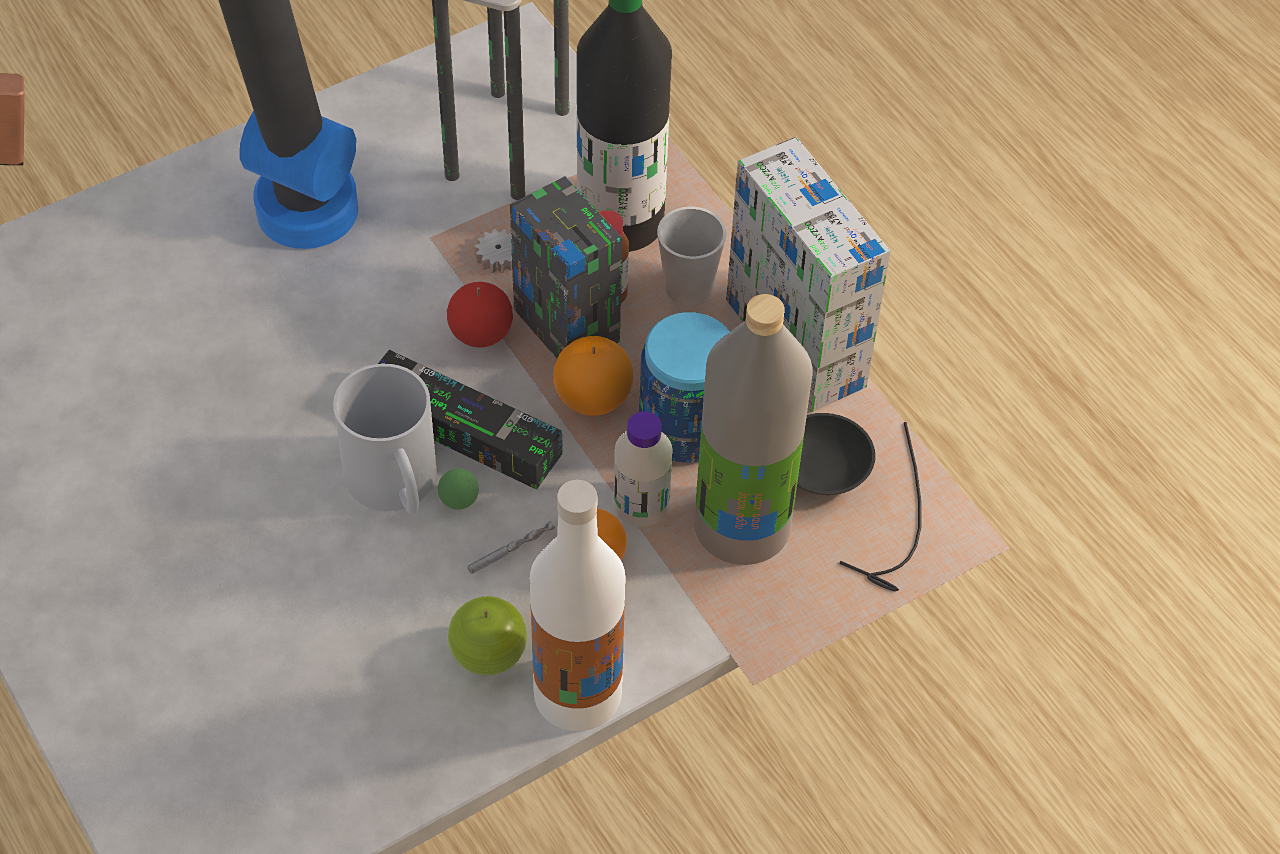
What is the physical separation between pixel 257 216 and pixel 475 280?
22.9 centimetres

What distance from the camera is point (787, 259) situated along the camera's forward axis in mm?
1983

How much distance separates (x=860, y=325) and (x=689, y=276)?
0.191 m

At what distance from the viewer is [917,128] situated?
3200 mm

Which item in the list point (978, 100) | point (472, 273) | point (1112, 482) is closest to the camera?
point (472, 273)

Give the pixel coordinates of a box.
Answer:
(565,267)

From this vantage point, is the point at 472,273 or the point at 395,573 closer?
the point at 395,573

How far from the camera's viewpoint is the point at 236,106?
10.486ft

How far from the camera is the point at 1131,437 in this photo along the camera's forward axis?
9.454 feet

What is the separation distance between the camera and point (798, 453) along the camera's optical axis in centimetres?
187.6

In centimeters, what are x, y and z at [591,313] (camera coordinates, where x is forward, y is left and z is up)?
(205.5, 4.5, 10.6)

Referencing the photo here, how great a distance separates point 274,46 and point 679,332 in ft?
1.448

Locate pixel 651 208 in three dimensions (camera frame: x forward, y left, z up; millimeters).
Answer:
(2153, -11, 214)

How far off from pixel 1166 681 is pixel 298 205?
1.218m

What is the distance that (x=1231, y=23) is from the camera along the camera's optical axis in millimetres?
3342

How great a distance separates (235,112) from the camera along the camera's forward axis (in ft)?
10.463

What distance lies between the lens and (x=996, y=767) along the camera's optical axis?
102.15 inches

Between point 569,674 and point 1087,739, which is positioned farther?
point 1087,739
